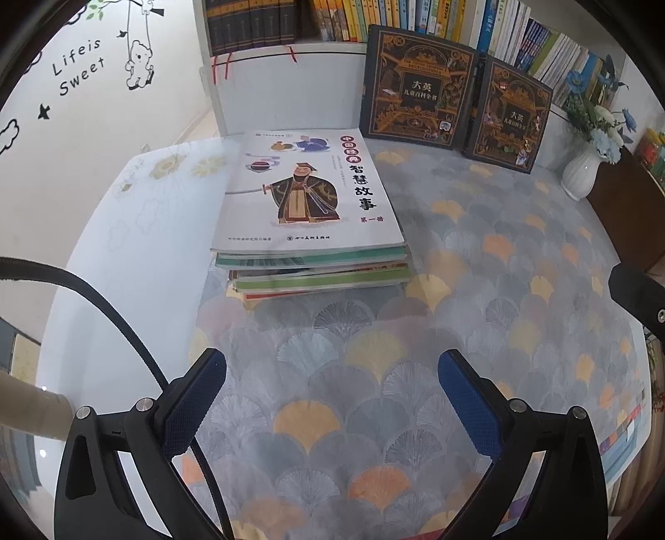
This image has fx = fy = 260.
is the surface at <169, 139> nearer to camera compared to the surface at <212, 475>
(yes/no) No.
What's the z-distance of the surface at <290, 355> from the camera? 23.0 centimetres.
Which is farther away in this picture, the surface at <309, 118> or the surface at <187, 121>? The surface at <187, 121>.
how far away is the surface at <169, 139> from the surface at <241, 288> 223.0 centimetres.
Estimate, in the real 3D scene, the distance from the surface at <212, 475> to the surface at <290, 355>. 14.8 centimetres.
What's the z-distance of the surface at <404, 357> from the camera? 23.0 centimetres.
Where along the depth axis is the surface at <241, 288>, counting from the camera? 22.7 centimetres.
